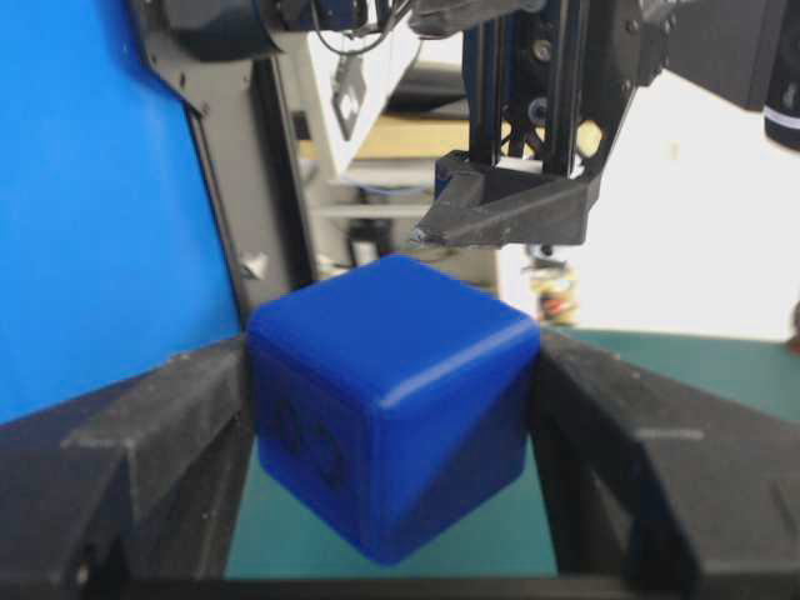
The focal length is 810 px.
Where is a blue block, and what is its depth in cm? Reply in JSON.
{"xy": [393, 369], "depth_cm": 13.1}
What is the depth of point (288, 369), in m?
0.141
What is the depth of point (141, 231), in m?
0.604
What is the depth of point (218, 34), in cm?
60.0
